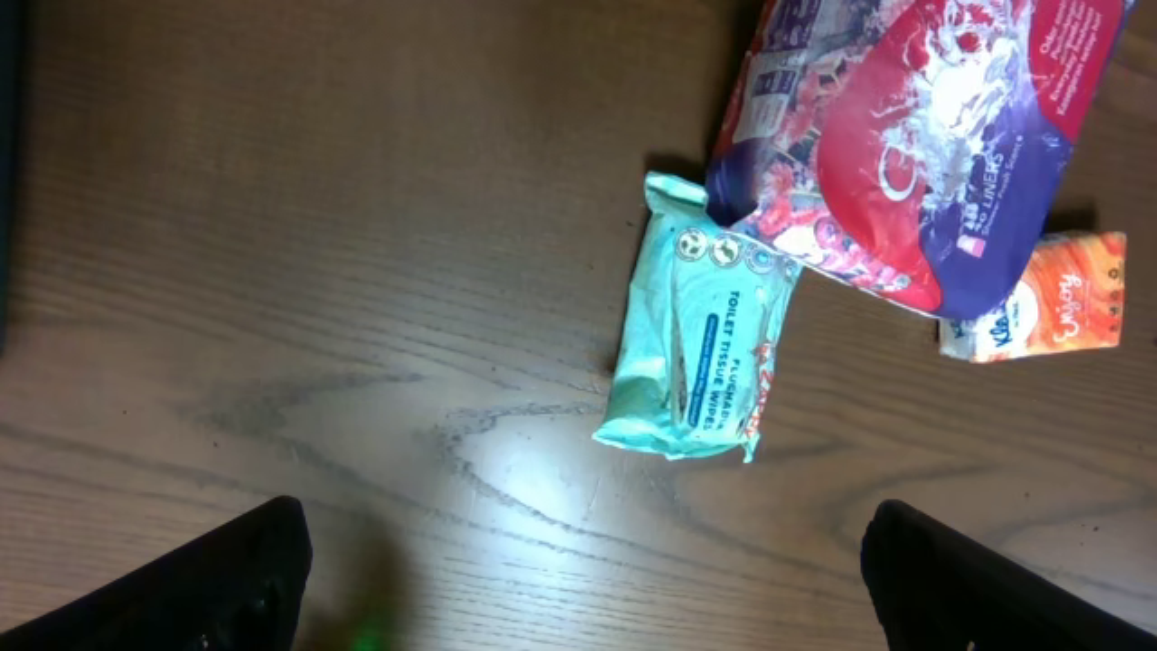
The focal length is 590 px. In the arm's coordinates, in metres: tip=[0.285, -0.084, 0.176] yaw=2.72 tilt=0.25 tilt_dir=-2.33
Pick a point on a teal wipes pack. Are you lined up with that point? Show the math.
Teal wipes pack: at (713, 283)
Where the gripper would land: (548, 310)
Error right in the image ≈ 0.068 m
Error up in the image ≈ 0.017 m
Image right, in the arm's axes = (cos(yaw), sin(yaw)) = (cos(2.72), sin(2.72)) = (-0.912, 0.409)
Image up, in the arm's axes = (-sin(yaw), cos(yaw)) = (-0.409, -0.912)
Move = error right * image right + error up * image up = 0.068 * (-0.912, 0.409) + 0.017 * (-0.409, -0.912) = (-0.069, 0.012) m
Target = tip + move = (0.285, -0.084) + (-0.069, 0.012) = (0.216, -0.072) m
Distance to move = sqrt((-0.069)^2 + 0.012^2) = 0.070 m
Lined up (within 0.02 m)? 0.070 >= 0.02, so no
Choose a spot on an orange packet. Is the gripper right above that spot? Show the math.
Orange packet: at (1058, 315)
Where the gripper would land: (548, 310)
Error right in the image ≈ 0.227 m
Error up in the image ≈ 0.003 m
Image right, in the arm's axes = (cos(yaw), sin(yaw)) = (cos(2.72), sin(2.72)) = (-0.912, 0.409)
Image up, in the arm's axes = (-sin(yaw), cos(yaw)) = (-0.409, -0.912)
Move = error right * image right + error up * image up = 0.227 * (-0.912, 0.409) + 0.003 * (-0.409, -0.912) = (-0.208, 0.090) m
Target = tip + move = (0.285, -0.084) + (-0.208, 0.090) = (0.077, 0.006) m
Distance to move = sqrt((-0.208)^2 + 0.090^2) = 0.227 m
Lined up (within 0.02 m)? 0.227 >= 0.02, so no
